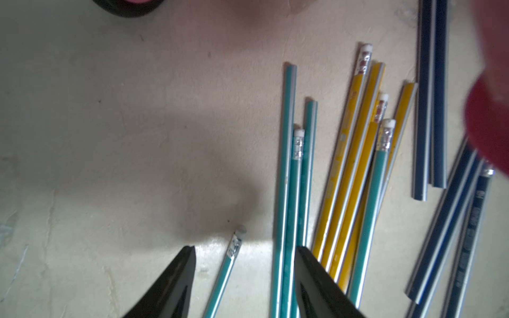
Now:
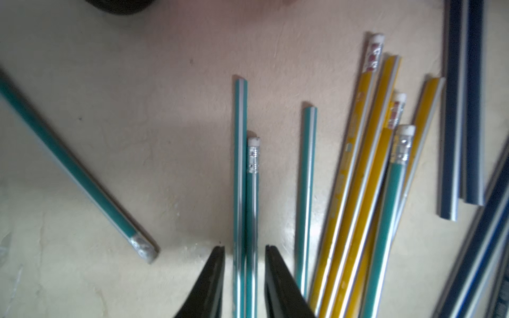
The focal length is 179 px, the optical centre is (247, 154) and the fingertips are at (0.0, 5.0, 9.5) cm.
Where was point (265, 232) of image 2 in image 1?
[269, 211]
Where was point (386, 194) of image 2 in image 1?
[372, 177]
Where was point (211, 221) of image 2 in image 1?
[221, 201]
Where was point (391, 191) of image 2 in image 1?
[377, 174]
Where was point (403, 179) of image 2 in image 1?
[386, 164]
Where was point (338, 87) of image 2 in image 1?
[334, 86]
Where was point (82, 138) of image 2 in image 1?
[99, 120]
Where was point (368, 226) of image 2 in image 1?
[358, 205]
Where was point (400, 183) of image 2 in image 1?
[383, 167]
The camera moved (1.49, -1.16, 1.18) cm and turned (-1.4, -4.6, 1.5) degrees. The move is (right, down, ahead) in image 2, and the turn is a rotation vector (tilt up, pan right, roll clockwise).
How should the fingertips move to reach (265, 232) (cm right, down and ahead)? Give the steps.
Same point in image 1: (269, 211)
Lens distortion: small
Corrected for the turn = (269, 211) rotated by (1.4, 4.6, -1.5) degrees = (285, 206)
Disparity in y = 206 - 232 = -26 px
Pixels from centre = 206 - 154 = 52 px
Depth = (focal length · move down - pixels from centre · move ahead) / disparity = (179 · (-1.16) - 52 · 1.18) / (-26) = (-207.64 - 61.36) / (-26) = -269 / (-26) = 10.3 cm
Right of the camera ≈ 1.0 cm
Down from the camera ≈ 4.2 cm
From the fingertips = (right, down, depth) - fingertips = (1.0, 4.2, 10.3) - (0.0, 5.0, 9.5) = (1.0, -0.8, 0.8) cm
Between the fingers? maybe
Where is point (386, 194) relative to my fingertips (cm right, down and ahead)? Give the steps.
Same point in image 1: (372, 177)
Lens distortion: small
Corrected for the turn = (372, 177) rotated by (1.4, 4.6, -1.5) degrees = (395, 170)
Disparity in y = 170 - 194 = -24 px
Pixels from centre = 170 - 154 = 16 px
Depth = (focal length · move down - pixels from centre · move ahead) / disparity = (179 · (-1.16) - 16 · 1.18) / (-24) = (-207.64 - 18.88) / (-24) = -226.52 / (-24) = 9.4 cm
Right of the camera = (x - centre x) · depth / focal length = (386 - 247) · 9.4 / 179 = 7.3 cm
Down from the camera = (y - centre y) · depth / focal length = (194 - 154) · 9.4 / 179 = 2.1 cm
From the fingertips = (right, down, depth) - fingertips = (7.3, 2.1, 9.4) - (0.0, 5.0, 9.5) = (7.3, -2.9, -0.1) cm
Between the fingers? no
